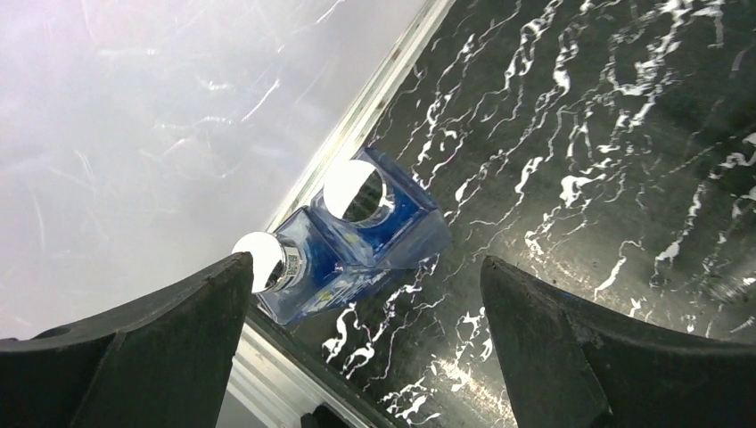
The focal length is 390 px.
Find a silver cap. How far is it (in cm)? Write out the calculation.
Pixel: (276, 258)
Opposite edges: (256, 232), (283, 288)
Span in pixels = sqrt((283 - 256)^2 + (288 - 232)^2) = 62 px
Physical span: about 3.4 cm
Distance = focal length * physical span / span in pixels = 390 * 3.4 / 62 = 21.4 cm
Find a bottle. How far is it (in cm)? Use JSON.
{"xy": [310, 276], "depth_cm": 22.9}
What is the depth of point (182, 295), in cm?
10.0
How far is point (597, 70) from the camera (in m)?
0.472
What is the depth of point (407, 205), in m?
0.217
